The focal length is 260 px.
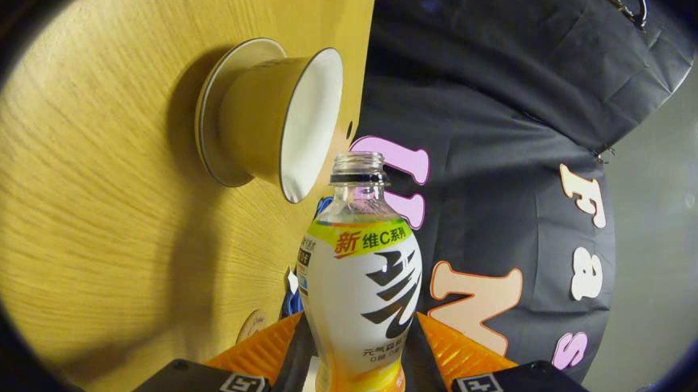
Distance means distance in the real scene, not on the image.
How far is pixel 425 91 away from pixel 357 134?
28.0 cm

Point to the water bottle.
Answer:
[361,283]

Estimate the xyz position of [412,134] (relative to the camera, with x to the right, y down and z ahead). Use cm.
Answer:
(19.0, -21.5, 74.3)

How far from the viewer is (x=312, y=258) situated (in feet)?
0.360

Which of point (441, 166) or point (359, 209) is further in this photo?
point (441, 166)

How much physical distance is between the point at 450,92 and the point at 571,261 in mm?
841

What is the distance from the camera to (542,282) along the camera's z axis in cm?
66.0

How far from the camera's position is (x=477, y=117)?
0.728 meters

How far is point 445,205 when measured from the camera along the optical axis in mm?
710

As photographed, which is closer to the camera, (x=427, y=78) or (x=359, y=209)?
(x=359, y=209)

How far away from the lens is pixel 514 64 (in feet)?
2.303

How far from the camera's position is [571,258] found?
0.668 metres

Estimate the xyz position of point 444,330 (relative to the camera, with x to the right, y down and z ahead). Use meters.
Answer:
(0.047, 0.077, 0.107)

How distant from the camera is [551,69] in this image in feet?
2.214

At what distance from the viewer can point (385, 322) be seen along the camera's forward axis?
0.102 m

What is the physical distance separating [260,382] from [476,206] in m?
0.761

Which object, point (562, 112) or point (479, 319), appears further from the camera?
point (562, 112)

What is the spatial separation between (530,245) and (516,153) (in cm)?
35.0
